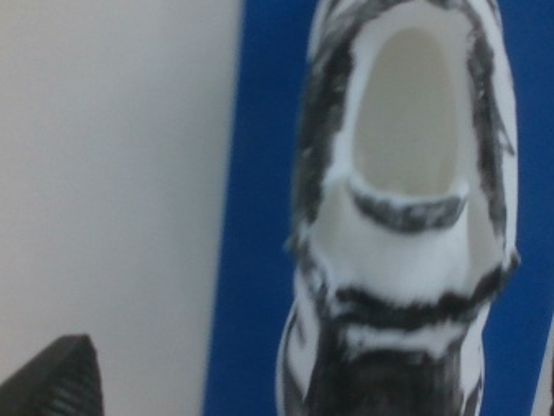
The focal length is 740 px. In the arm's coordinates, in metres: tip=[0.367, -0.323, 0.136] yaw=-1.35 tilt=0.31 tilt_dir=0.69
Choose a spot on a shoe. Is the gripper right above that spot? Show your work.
Shoe: at (398, 196)
Going straight down, the gripper lands at: (355, 323)
Gap right in the image ~ 0.009 m
Gap up in the image ~ 0.027 m
Image right, in the arm's axes = (cos(yaw), sin(yaw)) = (cos(-1.35), sin(-1.35)) = (0.219, -0.976)
Image up, in the arm's axes = (-sin(yaw), cos(yaw)) = (0.976, 0.219)
Move = gap right * image right + gap up * image up = 0.009 * (0.219, -0.976) + 0.027 * (0.976, 0.219) = (0.028, -0.003) m
New position = tip + move = (0.367, -0.323) + (0.028, -0.003) = (0.395, -0.326) m
Distance to move = sqrt(0.028**2 + (-0.003)**2) = 0.028 m
Lined up (within 0.02 m)? 0.028 >= 0.02, so no
